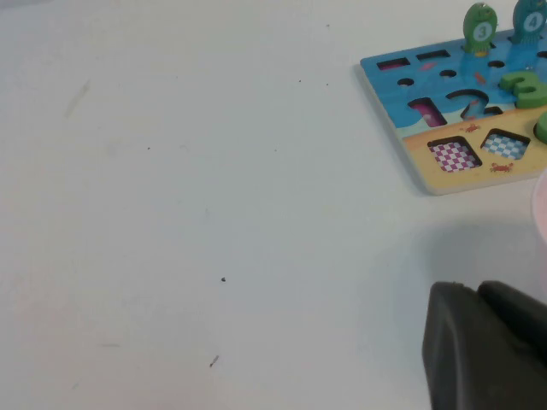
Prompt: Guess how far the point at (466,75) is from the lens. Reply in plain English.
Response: The point at (466,75) sits about 404 mm away.

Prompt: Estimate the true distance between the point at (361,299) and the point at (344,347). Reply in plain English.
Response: It comes to 30 mm.

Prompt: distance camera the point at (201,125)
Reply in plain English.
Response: I'd estimate 420 mm.

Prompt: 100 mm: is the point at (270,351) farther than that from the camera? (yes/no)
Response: Yes

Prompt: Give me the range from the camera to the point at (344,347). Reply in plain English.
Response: 246 mm or so.

